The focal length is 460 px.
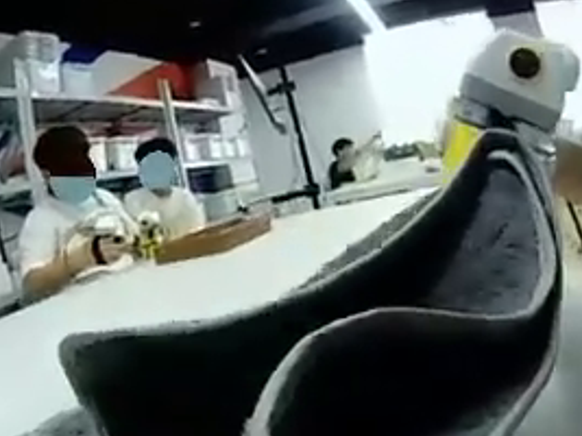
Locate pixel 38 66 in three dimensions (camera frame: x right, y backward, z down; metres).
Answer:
(-1.679, -2.621, -1.040)

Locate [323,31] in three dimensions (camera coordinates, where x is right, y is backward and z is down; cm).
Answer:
(38.4, -550.9, -237.3)

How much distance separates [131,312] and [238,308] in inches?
9.19

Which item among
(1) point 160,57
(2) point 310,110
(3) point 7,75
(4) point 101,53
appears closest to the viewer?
(3) point 7,75

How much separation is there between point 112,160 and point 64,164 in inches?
68.86

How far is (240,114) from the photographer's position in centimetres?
519.3

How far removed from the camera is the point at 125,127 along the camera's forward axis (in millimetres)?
4011

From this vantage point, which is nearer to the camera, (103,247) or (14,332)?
(14,332)

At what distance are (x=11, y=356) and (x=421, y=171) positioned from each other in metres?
3.148

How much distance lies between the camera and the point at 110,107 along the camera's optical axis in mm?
3404

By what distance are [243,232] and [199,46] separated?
421.0 cm

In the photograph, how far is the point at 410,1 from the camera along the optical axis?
5.177m

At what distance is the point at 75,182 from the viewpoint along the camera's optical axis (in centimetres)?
158.5

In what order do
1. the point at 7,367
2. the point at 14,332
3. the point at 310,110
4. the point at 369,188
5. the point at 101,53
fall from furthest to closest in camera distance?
the point at 310,110
the point at 101,53
the point at 369,188
the point at 14,332
the point at 7,367

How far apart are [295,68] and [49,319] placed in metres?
5.658

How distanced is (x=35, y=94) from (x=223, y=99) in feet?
8.827

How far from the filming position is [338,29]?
5465 millimetres

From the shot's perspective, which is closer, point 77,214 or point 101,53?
point 77,214

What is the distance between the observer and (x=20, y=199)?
2.826m

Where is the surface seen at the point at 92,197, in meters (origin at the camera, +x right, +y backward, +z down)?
(-0.749, -1.631, -0.091)

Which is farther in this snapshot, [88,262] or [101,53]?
[101,53]

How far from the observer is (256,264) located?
88.9cm

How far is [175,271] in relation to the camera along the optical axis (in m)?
1.098
